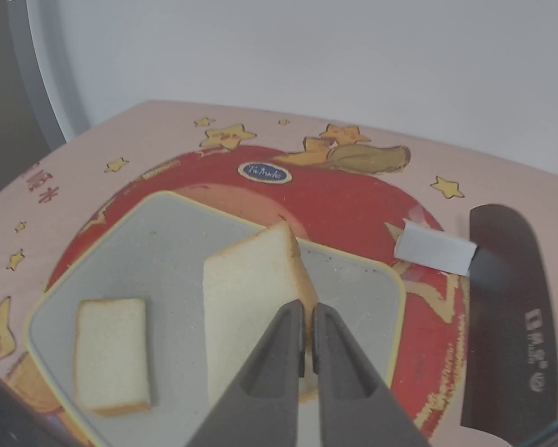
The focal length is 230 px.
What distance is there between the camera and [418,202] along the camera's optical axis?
215mm

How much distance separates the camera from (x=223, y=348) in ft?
0.32

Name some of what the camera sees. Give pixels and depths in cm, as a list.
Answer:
- small white card [436, 248]: 15.4 cm
- grey cutting board [148, 239]: 20.3 cm
- black knife [508, 309]: 9.3 cm

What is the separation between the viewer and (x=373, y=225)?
200 mm

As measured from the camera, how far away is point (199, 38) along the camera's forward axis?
34.5cm

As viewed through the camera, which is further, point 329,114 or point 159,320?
point 329,114

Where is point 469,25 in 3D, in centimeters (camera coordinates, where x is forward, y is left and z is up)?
(17.3, -24.2, 25.1)

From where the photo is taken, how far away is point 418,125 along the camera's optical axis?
0.994ft

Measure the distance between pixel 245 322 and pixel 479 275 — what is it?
15.6 centimetres

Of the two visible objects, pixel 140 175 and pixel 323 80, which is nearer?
pixel 140 175

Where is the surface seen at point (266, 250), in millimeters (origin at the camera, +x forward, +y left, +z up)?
(111, 6, -13)

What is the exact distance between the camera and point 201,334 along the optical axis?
14.6 centimetres

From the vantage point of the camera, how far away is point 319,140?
0.31 m

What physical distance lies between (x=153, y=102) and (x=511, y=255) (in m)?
0.65

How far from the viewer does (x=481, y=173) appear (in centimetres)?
24.4

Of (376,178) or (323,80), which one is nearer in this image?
(376,178)

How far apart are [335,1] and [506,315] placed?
38.9 cm

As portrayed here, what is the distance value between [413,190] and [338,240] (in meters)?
0.11
